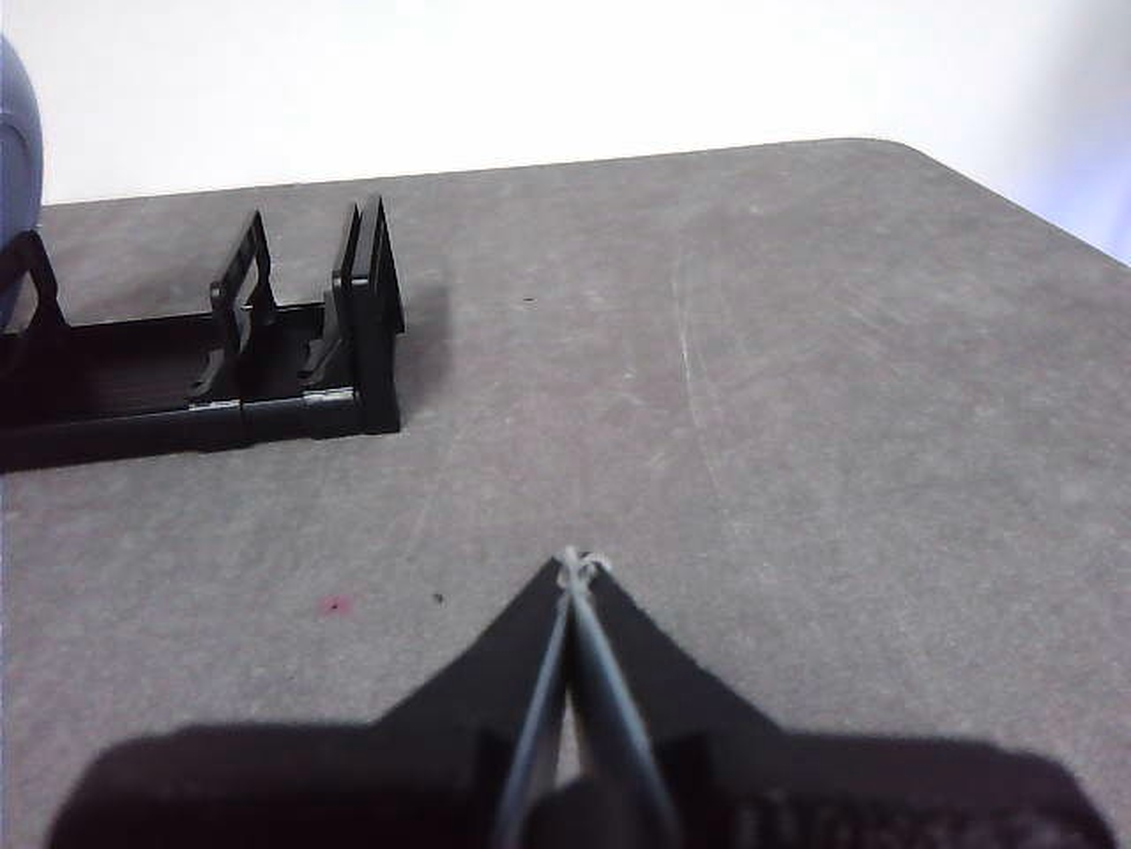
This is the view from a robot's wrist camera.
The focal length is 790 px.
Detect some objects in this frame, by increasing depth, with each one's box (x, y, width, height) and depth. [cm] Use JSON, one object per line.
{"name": "blue-gray rounded object", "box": [0, 35, 42, 294], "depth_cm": 37.5}
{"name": "black plastic rack", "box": [0, 196, 405, 274], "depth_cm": 39.5}

